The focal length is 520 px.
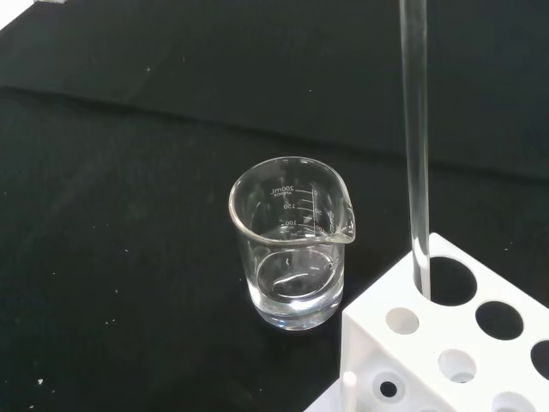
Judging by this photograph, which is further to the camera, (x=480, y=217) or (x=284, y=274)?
(x=480, y=217)

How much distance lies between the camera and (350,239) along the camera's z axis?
28.1 cm

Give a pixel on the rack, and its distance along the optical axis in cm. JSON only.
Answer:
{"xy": [446, 353], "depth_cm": 24.0}

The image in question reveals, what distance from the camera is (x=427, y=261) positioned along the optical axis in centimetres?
25.5

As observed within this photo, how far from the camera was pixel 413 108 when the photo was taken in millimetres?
193

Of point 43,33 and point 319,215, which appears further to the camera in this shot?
point 43,33

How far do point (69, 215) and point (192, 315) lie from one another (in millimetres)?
150

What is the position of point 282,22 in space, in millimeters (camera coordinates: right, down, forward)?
(6, -214, 611)

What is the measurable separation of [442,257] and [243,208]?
0.11 metres

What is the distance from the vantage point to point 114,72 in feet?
1.86

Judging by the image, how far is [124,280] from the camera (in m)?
0.39

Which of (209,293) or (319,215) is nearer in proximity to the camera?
(319,215)

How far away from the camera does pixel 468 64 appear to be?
0.53 m

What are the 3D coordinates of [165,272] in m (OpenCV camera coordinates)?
(-0.083, 0.049, 0.388)

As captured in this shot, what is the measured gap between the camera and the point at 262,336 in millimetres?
348

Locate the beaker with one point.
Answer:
(292, 240)

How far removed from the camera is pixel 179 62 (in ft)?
1.88

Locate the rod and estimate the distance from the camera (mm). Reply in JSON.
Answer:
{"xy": [415, 147], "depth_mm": 207}

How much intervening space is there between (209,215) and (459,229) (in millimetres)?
193

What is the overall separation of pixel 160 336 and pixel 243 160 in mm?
174
